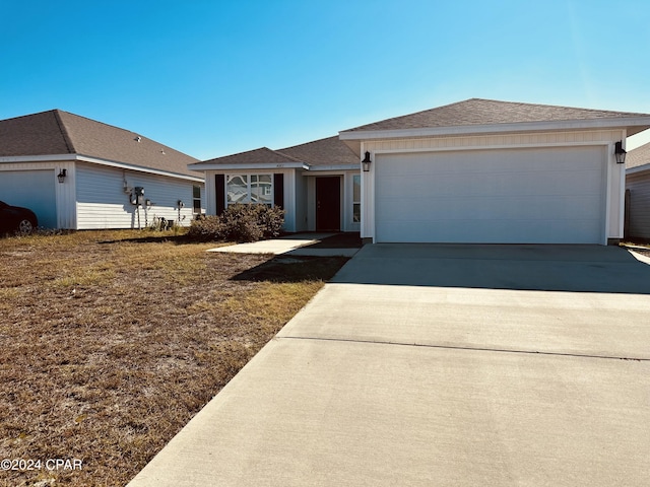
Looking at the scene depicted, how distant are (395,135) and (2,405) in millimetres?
8347

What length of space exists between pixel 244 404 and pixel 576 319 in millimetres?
3544

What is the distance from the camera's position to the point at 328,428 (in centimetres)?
215

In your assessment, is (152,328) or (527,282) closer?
(152,328)

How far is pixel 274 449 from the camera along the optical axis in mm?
1965

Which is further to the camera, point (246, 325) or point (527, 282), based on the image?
point (527, 282)

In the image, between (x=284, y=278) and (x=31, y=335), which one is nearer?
(x=31, y=335)

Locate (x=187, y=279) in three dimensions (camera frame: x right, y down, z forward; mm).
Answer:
(-2131, 558, 5832)

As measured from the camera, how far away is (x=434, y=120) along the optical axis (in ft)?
30.1

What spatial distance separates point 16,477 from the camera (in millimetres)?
1759

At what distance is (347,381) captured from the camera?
2695mm

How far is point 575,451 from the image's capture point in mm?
1913

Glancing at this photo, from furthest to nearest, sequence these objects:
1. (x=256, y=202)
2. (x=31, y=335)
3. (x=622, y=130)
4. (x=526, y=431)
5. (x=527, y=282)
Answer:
(x=256, y=202) → (x=622, y=130) → (x=527, y=282) → (x=31, y=335) → (x=526, y=431)

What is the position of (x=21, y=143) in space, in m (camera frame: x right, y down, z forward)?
(-11.36, -3.75, 14.12)

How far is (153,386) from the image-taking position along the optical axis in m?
2.62

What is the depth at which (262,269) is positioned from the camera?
6586mm

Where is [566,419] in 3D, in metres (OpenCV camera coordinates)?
(1.41, 1.03, 2.21)

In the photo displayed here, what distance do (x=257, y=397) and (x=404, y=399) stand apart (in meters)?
0.97

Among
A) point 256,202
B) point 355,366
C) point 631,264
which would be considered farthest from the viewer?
point 256,202

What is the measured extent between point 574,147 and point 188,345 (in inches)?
360

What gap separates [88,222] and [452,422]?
15.3 meters

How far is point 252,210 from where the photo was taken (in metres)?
12.6

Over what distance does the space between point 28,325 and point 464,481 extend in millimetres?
4156
